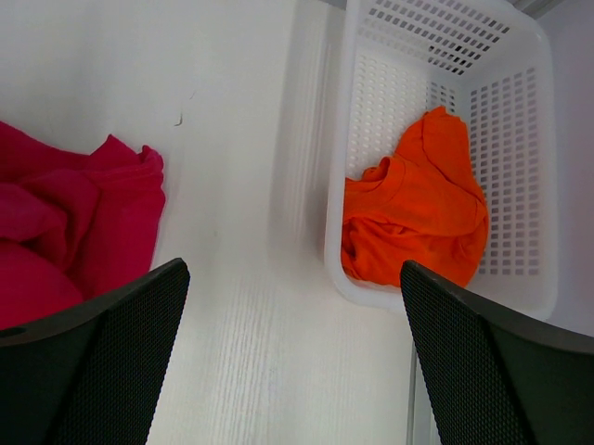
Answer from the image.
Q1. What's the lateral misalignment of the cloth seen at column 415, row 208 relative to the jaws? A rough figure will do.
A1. right by 12 cm

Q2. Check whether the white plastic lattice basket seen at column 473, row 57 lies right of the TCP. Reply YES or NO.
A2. YES

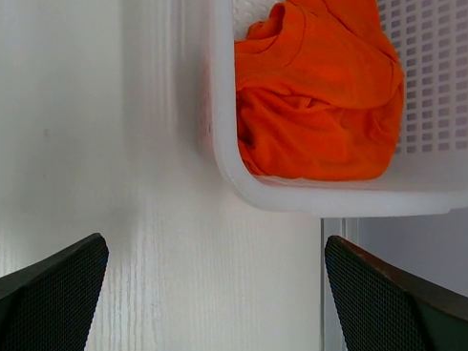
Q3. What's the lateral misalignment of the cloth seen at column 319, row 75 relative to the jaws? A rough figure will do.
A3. right by 8 cm

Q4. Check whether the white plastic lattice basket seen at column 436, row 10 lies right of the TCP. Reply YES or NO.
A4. YES

